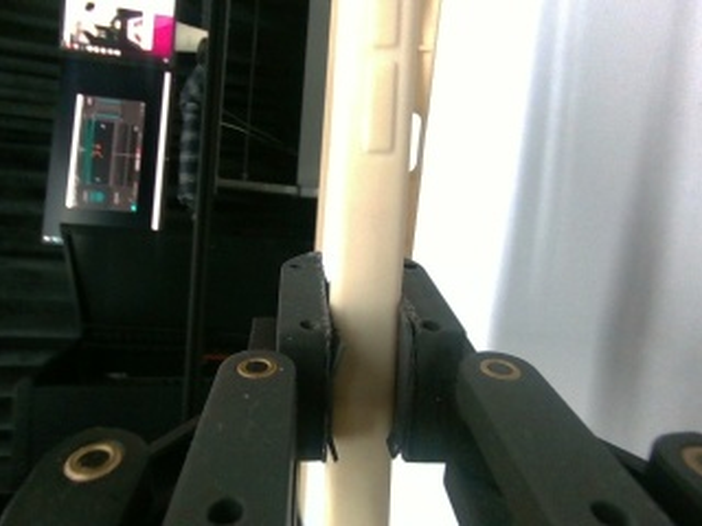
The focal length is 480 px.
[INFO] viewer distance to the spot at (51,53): 2002 millimeters
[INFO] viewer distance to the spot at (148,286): 1600 millimeters
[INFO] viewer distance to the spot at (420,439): 83 millimeters
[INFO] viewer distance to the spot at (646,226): 157 millimeters
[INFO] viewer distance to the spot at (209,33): 1214 millimeters
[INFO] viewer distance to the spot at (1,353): 1989 millimeters
